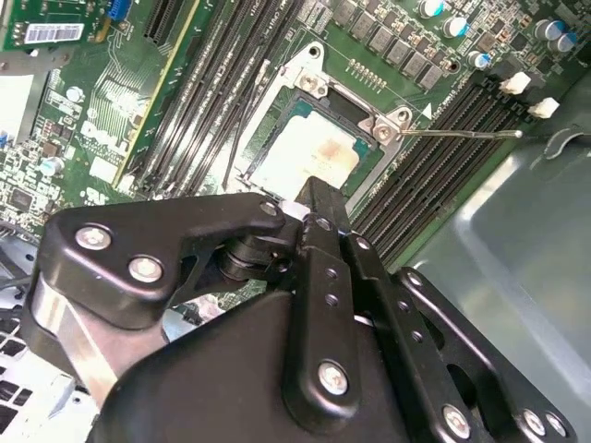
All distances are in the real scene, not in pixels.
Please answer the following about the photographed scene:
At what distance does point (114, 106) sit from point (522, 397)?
21.0cm

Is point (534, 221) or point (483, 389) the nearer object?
point (483, 389)

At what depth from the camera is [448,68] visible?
181mm

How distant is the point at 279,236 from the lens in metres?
0.115

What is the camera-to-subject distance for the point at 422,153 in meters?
0.199

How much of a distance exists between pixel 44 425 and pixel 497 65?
29.5 centimetres

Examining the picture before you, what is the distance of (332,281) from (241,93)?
0.131m

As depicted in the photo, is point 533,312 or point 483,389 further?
point 533,312

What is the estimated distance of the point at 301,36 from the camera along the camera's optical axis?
0.176 meters

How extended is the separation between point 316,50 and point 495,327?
0.503 feet

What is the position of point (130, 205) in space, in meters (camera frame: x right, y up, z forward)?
(-0.037, 0.003, 0.083)

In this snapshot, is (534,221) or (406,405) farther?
(534,221)

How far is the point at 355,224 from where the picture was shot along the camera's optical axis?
22.1cm

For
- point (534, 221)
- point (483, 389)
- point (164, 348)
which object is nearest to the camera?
point (164, 348)

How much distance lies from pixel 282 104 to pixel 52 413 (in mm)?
199

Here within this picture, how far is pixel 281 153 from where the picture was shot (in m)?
0.195

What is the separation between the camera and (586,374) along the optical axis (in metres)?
0.121

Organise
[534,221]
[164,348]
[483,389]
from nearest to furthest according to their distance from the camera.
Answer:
[164,348]
[483,389]
[534,221]

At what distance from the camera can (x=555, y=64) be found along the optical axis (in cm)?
18.0

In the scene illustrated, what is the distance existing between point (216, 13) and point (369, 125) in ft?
0.303

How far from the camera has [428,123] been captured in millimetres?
195

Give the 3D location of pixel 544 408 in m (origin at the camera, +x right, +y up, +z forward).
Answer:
(0.060, -0.045, 0.087)

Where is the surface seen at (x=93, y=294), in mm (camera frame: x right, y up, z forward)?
(-36, -13, 64)
